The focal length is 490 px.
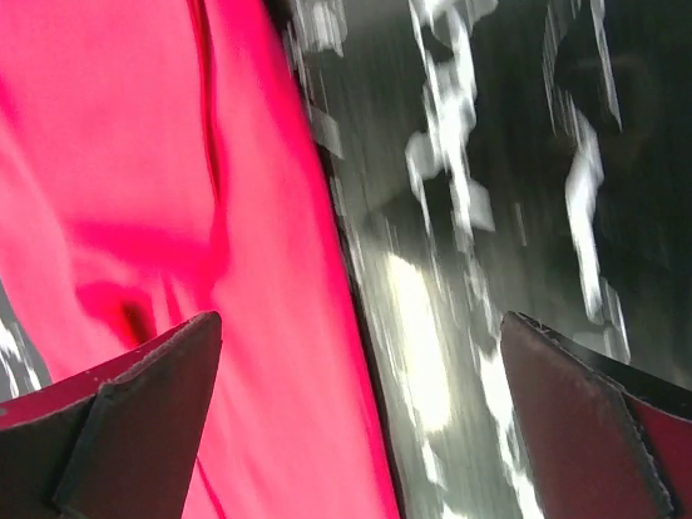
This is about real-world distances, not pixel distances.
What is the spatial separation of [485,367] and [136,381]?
133mm

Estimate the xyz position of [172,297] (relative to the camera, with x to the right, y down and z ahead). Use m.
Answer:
(-0.081, 0.018, 0.233)

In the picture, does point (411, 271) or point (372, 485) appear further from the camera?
point (372, 485)

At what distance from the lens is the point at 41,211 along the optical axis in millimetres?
252

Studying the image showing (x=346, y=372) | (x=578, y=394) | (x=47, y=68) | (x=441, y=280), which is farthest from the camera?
(x=47, y=68)

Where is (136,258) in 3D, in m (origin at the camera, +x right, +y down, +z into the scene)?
(-0.098, 0.000, 0.232)

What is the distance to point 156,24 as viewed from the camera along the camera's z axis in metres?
0.19

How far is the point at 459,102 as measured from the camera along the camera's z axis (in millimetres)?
164

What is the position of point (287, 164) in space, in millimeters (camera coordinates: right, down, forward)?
(-22, -36, 190)

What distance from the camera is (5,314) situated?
0.32m

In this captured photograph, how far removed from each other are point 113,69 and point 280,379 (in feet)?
0.49

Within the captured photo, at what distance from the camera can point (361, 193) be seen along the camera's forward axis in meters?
0.19

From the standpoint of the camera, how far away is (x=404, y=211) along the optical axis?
18.3 centimetres

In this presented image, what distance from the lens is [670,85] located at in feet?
0.45

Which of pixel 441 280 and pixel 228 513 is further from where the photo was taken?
pixel 228 513

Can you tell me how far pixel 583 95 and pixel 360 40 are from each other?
3.03 inches

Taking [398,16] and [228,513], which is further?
[228,513]

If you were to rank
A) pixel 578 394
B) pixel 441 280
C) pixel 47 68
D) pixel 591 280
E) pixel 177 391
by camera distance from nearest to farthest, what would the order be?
1. pixel 578 394
2. pixel 177 391
3. pixel 591 280
4. pixel 441 280
5. pixel 47 68

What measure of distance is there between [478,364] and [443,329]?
19 mm

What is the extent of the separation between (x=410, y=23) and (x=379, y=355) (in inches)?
5.02

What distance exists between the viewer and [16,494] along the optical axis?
0.06 m

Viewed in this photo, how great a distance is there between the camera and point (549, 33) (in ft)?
0.48

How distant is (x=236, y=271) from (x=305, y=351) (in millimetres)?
46
